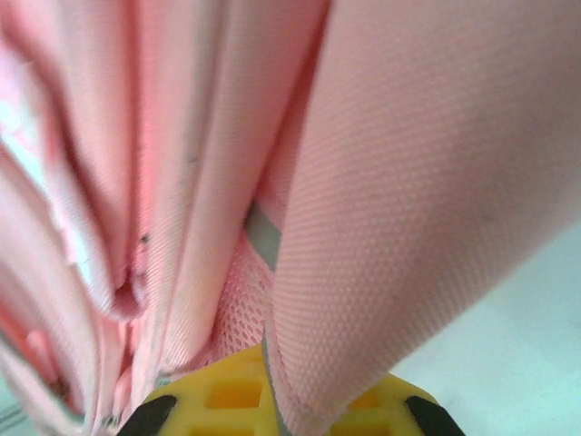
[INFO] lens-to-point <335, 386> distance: 6.2cm
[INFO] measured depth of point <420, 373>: 12.3cm
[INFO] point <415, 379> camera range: 12.5cm
